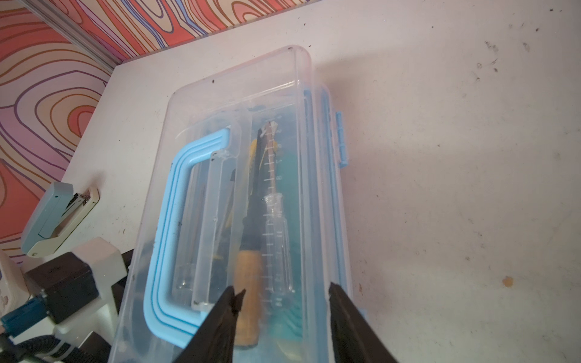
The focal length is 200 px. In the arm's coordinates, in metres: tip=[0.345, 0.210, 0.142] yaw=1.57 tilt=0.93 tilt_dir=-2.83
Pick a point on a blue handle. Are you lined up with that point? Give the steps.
Blue handle: pixel (169, 220)
Where the gripper would land, going straight down: (326, 283)
Gap right in the picture ~ -0.087 m
Gap up in the picture ~ 0.043 m
Picture right, in the arm's axes = (cos(yaw), sin(yaw)) = (cos(1.57), sin(1.57)) = (0.001, 1.000)
Picture up, in the arm's axes = (-sin(yaw), cos(yaw)) = (-1.000, 0.001)
Move = gap right * picture right + gap up * picture up = -0.087 * (0.001, 1.000) + 0.043 * (-1.000, 0.001) = (-0.043, -0.087) m
Target = tip + move = (0.345, 0.210) + (-0.043, -0.087) = (0.302, 0.123) m
Length of the move = sqrt((-0.043)**2 + (-0.087)**2) = 0.097 m
Lined up (within 0.02 m)? 0.097 >= 0.02, so no
